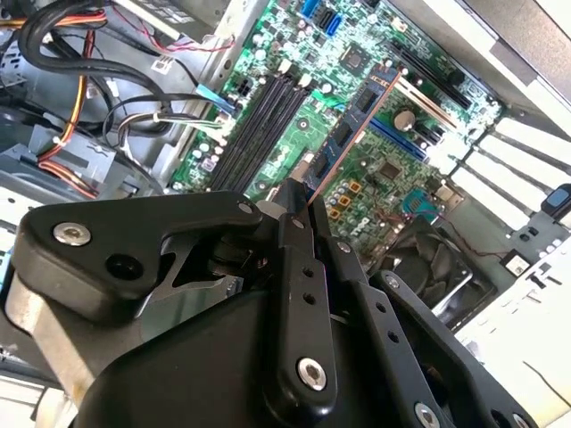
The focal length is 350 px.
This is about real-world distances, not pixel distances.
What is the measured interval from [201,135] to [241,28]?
3.91 inches

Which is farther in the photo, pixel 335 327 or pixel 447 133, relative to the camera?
pixel 447 133

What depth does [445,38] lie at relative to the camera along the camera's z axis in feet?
0.933

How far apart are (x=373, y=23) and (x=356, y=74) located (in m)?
0.042

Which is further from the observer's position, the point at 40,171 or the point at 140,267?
the point at 40,171

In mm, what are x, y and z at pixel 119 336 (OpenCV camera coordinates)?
(-31, 23, 66)

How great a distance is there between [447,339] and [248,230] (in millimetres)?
64

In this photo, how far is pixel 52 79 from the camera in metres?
0.302

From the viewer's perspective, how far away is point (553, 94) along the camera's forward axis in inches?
7.29

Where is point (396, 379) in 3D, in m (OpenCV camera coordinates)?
(0.022, 0.032, 0.068)

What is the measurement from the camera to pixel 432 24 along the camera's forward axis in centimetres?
27.4

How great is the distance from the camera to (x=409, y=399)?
64mm

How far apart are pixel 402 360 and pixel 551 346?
2.153 ft

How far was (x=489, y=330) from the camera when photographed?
0.867 feet

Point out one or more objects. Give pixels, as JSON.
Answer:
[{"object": "ram", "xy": [343, 135]}]

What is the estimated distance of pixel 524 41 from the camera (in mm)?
168

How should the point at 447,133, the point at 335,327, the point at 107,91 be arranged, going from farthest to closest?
the point at 447,133 → the point at 107,91 → the point at 335,327

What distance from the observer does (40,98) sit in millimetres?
306
